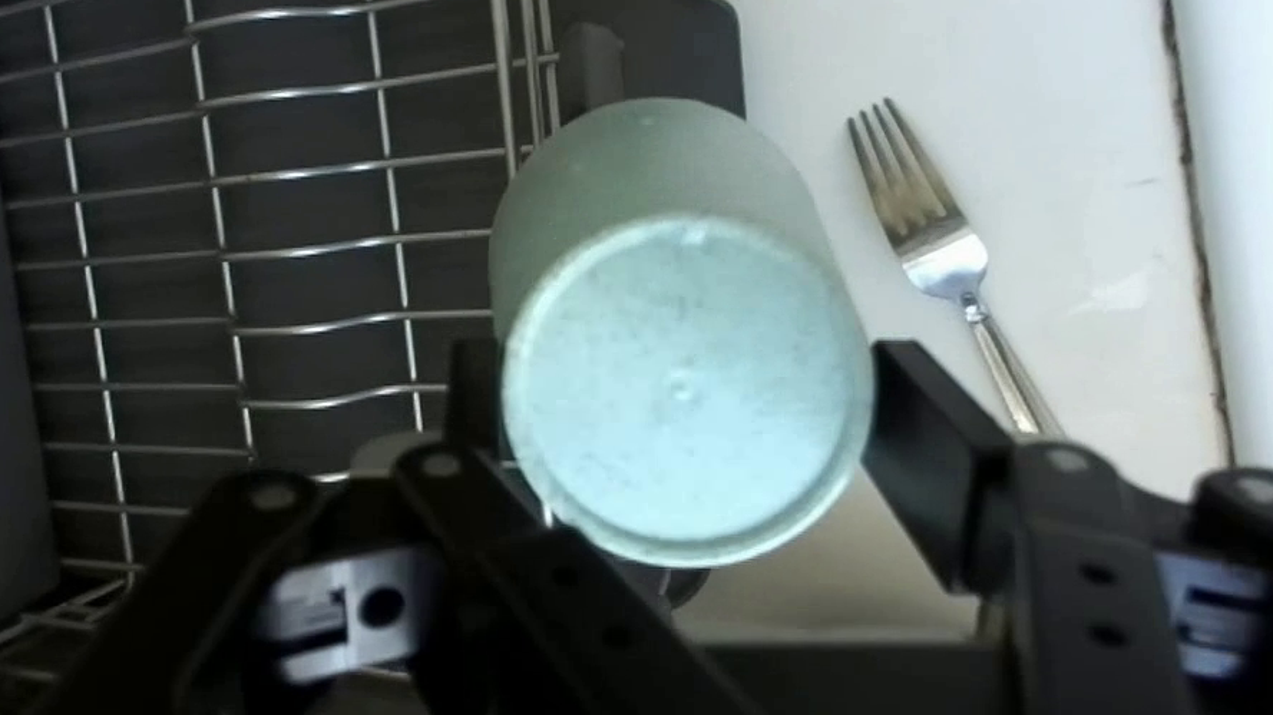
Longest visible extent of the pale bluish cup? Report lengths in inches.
3.0 inches
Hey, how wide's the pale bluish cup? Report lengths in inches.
2.0 inches
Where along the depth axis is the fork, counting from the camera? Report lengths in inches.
14.9 inches
